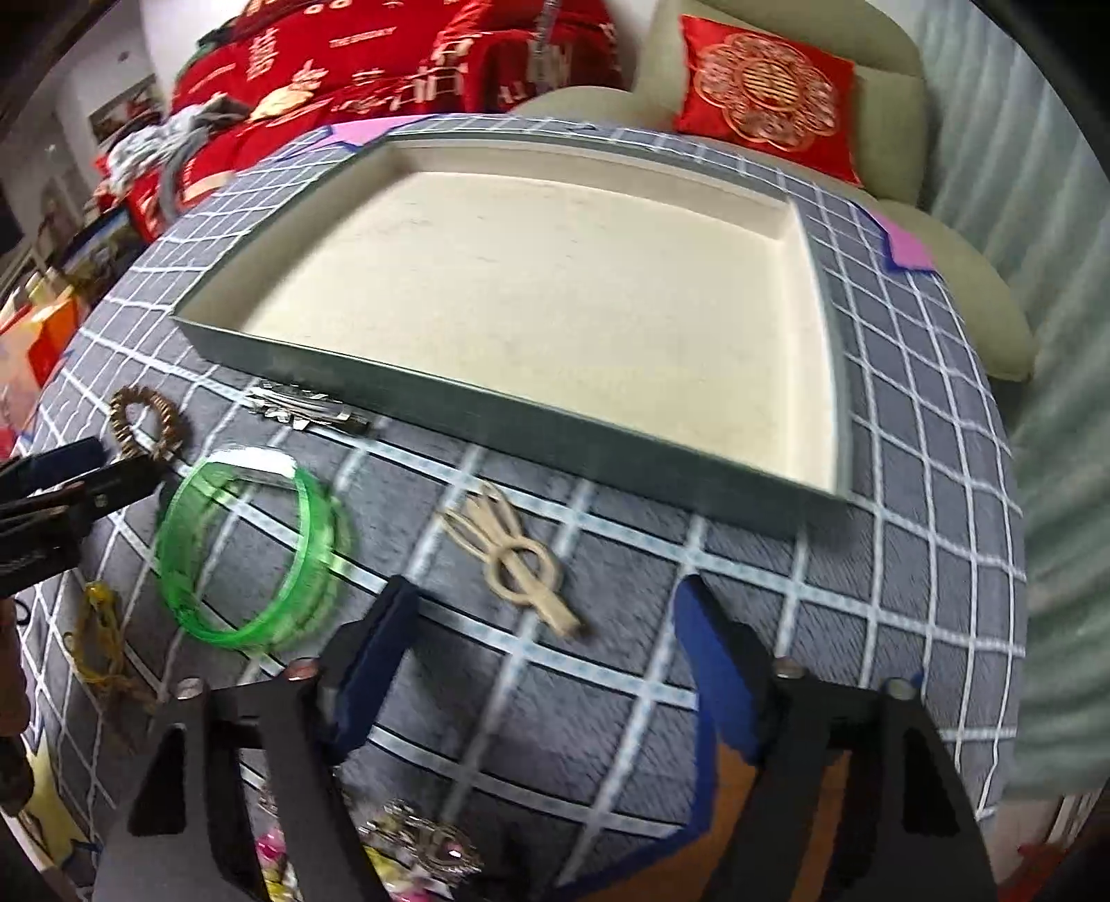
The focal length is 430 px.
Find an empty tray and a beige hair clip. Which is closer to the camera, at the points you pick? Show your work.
Empty tray: pixel (556, 278), depth ≈ 18.3 cm
Beige hair clip: pixel (510, 556), depth ≈ 12.6 cm
Depths: 12.6 < 18.3
Answer: beige hair clip
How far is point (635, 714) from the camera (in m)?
0.11
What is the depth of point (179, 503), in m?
0.13
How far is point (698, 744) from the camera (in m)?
0.10
